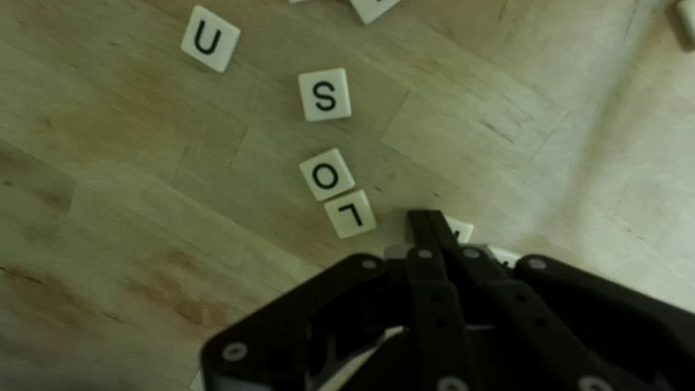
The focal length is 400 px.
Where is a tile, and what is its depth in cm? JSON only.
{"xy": [210, 37], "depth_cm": 15.4}
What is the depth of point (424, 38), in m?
0.15
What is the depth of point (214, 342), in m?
0.09
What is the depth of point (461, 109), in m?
0.15
